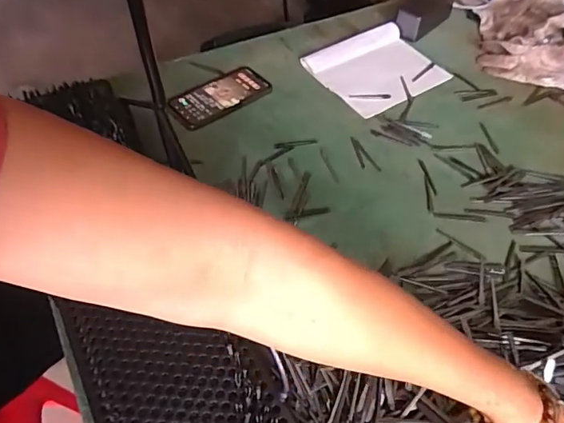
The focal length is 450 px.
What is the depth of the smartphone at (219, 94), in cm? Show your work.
Edge pixels: (174, 118), (264, 78)
Actual size across the line of sight ≈ 15.5 cm
Size in pixels = √((264 - 174)² + (118 - 78)²) = 98 px
Depth = focal length × actual size / size in pixels = 450 × 15.5 / 98 = 71.2 cm
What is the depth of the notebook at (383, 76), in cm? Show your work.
Edge pixels: (299, 60), (452, 76)
Actual size across the line of sight ≈ 26.2 cm
Size in pixels = √((452 - 299)² + (76 - 60)²) = 154 px
Depth = focal length × actual size / size in pixels = 450 × 26.2 / 154 = 76.6 cm
